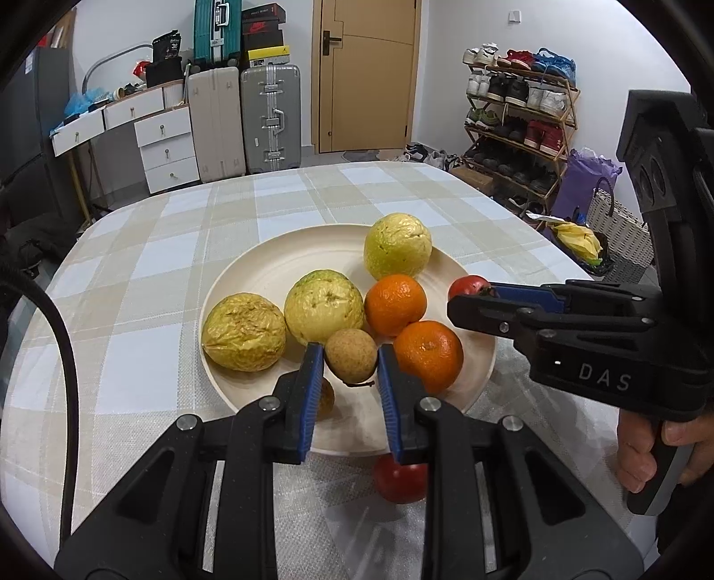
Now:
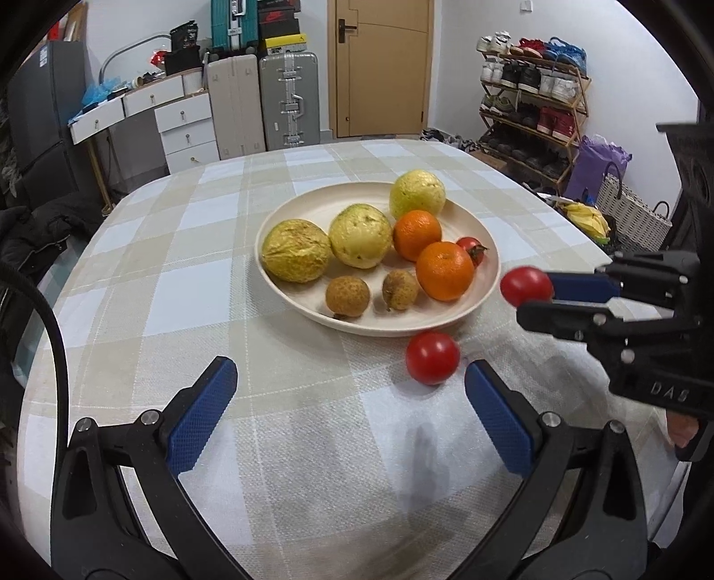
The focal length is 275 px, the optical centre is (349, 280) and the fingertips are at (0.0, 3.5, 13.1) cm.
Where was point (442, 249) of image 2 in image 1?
[425, 334]
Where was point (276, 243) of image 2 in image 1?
[216, 333]
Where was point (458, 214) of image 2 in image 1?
[446, 265]
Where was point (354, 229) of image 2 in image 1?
[313, 313]
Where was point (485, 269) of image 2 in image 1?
[477, 349]
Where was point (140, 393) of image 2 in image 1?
[97, 479]
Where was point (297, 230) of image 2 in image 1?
[241, 315]
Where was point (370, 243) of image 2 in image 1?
[333, 330]
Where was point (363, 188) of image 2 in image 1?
[335, 232]
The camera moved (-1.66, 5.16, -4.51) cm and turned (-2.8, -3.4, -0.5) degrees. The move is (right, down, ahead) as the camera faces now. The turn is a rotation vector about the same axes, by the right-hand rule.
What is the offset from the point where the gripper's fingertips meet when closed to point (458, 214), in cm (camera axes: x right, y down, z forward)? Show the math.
Same point in image 1: (446, 265)
Lens distortion: too large to triangulate
Depth ≈ 29.6 cm
Right of the camera ≈ 12.6 cm
Down from the camera ≈ -7.7 cm
From the fingertips = (right, down, depth) - fingertips = (12.6, -7.7, 29.6) - (0.0, 3.5, 13.1) = (12.6, -11.2, 16.5) cm
Between the fingers? no
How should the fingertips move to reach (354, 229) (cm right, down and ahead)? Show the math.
Same point in image 1: (313, 313)
Lens distortion: small
With the camera's turn undone = (313, 313) rotated by (2.8, 3.4, 0.5) degrees = (329, 299)
Parallax in y = 299 - 229 = 70 px
Pixels from centre = 299 - 280 = 19 px
Depth = (focal length × move down - pixels from centre × move ahead) / parallax = (275 × 5.16 - 19 × (-4.51)) / 70 = (1419 - (-85.69)) / 70 = 1504.69 / 70 = 21.5 cm
Right of the camera = (x - centre x) × depth / focal length = (354 - 349) × 21.5 / 275 = 0.4 cm
Down from the camera = (y - centre y) × depth / focal length = (229 - 280) × 21.5 / 275 = -4.0 cm
From the fingertips = (right, down, depth) - fingertips = (0.4, -4.0, 21.5) - (0.0, 3.5, 13.1) = (0.4, -7.5, 8.4) cm
Between the fingers? no
